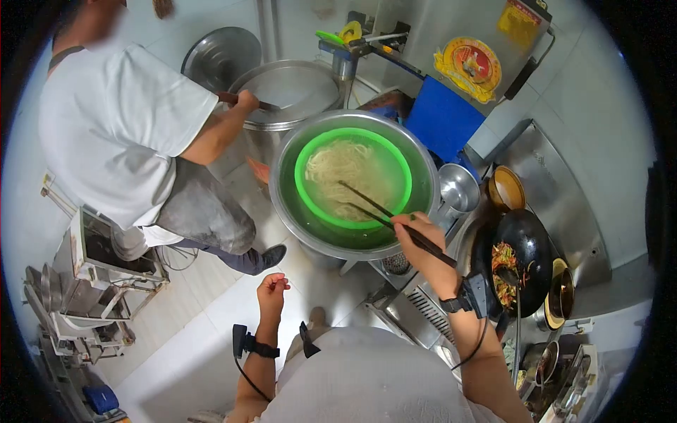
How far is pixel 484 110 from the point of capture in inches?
16.06

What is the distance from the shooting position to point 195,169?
43.8cm

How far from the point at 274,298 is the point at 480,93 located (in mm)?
681

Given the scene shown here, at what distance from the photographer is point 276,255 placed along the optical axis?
130.1 centimetres

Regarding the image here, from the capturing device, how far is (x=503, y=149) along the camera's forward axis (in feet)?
2.177

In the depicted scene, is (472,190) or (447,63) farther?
(472,190)

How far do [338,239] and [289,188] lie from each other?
0.181 meters

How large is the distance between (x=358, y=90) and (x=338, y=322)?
1.381m

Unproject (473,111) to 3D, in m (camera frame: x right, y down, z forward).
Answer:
(0.385, -0.285, 0.442)

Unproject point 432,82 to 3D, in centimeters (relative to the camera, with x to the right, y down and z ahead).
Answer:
(27.7, -36.6, 46.1)

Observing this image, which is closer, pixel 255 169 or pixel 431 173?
pixel 431 173

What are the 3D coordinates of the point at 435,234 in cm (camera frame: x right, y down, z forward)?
(15.3, 2.5, 29.2)

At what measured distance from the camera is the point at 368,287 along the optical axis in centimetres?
123.7

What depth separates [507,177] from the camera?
0.677 metres

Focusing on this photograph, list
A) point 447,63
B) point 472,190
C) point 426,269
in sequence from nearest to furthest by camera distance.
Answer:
point 426,269 → point 447,63 → point 472,190

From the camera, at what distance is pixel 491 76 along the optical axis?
1.041ft

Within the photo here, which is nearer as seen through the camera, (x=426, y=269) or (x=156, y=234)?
(x=426, y=269)

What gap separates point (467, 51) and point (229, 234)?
0.859 meters

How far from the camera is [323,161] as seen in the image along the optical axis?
0.582m

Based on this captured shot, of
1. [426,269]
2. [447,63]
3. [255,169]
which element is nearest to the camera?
[426,269]

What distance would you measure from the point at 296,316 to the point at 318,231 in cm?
84.9

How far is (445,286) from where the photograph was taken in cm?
28.2

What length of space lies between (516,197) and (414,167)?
1.887 ft
